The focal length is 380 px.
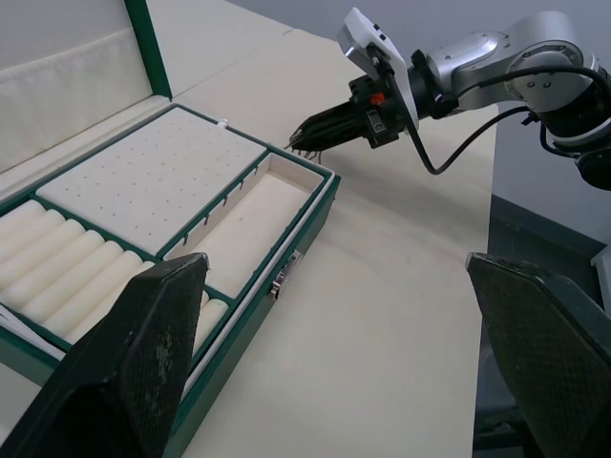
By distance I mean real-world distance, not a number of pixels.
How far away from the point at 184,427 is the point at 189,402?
0.67 inches

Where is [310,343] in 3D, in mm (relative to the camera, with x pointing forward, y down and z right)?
(268, 83, 3)

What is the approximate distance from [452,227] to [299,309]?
0.20 m

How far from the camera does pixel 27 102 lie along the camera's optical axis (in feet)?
0.80

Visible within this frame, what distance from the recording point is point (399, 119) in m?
0.31

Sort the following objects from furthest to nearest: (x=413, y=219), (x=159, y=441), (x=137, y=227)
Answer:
(x=413, y=219)
(x=137, y=227)
(x=159, y=441)

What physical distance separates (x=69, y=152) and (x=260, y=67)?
0.35 m

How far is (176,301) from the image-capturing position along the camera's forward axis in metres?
0.08

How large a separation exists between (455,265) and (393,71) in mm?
183

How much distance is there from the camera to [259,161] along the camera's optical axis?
301 millimetres

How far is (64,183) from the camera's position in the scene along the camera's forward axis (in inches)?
9.53

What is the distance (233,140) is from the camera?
1.024 feet

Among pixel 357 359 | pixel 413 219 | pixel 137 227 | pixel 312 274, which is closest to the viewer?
pixel 137 227

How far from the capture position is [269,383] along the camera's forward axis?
0.24 metres

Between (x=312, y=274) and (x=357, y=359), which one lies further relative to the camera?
(x=312, y=274)

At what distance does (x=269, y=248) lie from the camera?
0.839ft

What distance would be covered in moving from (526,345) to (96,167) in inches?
10.69

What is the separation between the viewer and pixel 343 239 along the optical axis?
345 mm

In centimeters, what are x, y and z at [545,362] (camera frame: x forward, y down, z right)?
(6.9, 2.5, 4.5)

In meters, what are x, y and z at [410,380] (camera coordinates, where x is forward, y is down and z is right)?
(0.263, 0.108, 0.074)

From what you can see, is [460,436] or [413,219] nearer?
[460,436]

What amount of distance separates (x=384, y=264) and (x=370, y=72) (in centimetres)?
16.2

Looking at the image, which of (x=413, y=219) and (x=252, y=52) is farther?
(x=252, y=52)
